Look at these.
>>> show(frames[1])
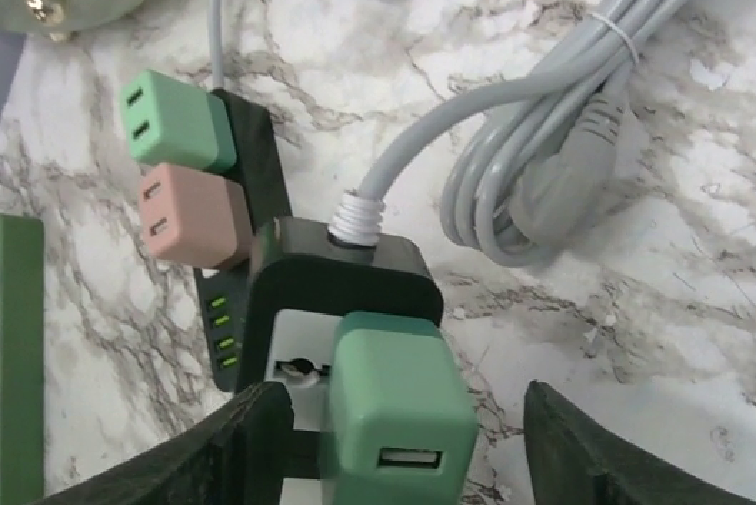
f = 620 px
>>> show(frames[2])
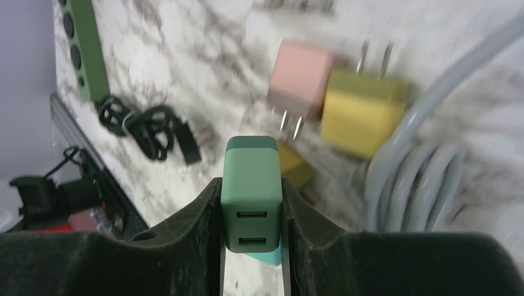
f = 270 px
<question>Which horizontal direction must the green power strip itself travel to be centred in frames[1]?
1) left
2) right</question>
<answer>2</answer>
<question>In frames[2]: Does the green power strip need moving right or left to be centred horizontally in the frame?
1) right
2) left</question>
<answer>1</answer>
